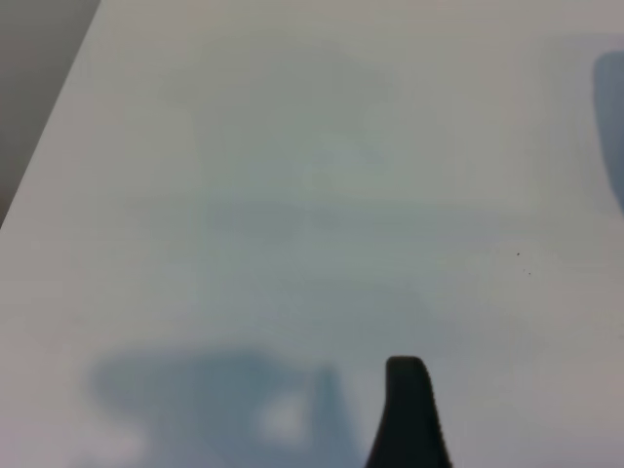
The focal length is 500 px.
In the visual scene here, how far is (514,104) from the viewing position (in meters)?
0.353

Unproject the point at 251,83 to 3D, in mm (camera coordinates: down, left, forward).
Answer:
(-98, 48, 360)

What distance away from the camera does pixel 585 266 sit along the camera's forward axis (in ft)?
0.935

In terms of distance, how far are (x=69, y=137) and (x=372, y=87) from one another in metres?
0.207

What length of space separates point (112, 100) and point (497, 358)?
0.293m

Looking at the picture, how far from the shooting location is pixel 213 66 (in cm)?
36.8

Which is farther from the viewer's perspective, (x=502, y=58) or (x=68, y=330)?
(x=502, y=58)

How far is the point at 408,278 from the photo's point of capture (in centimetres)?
28.0

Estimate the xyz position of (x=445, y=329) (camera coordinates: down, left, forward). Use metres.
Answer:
(0.057, -0.066, 0.264)

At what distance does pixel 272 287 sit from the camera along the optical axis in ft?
0.905

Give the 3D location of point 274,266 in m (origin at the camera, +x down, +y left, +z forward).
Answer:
(0.026, 0.025, 0.282)

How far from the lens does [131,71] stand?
365mm

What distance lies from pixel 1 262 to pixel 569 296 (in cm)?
31.3

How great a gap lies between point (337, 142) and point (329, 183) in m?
0.034

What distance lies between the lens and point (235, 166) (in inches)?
12.59

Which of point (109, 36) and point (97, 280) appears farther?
point (109, 36)

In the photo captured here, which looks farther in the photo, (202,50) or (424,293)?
(202,50)

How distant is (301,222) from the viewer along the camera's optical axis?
11.75 inches

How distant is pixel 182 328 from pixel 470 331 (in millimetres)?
150

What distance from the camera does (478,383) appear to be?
0.249 metres

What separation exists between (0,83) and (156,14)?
24.6cm
